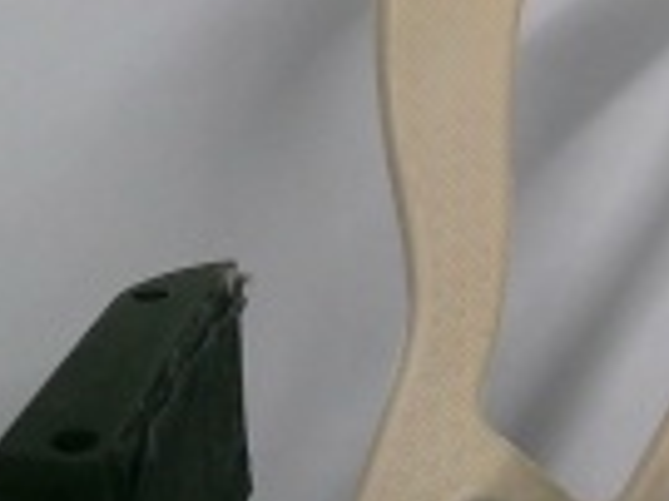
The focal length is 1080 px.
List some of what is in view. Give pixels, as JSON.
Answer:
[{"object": "hanger", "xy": [448, 295]}]

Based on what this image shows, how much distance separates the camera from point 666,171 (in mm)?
169

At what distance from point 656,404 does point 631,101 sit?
0.052m

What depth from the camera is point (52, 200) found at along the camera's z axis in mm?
152

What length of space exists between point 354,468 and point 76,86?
2.66 inches

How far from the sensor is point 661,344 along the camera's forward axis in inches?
6.09

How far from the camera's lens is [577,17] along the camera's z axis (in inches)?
7.07

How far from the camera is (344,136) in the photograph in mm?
163

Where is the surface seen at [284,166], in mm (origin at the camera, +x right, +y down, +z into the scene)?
(-7, -12, 159)

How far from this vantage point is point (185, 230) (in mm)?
152

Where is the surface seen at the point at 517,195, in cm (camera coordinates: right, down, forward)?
(2.8, -0.8, 16.3)

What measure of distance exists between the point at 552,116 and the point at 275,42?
0.146ft

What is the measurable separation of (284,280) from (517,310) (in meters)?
0.034

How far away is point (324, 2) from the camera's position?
17.3 cm

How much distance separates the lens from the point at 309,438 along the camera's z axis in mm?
141
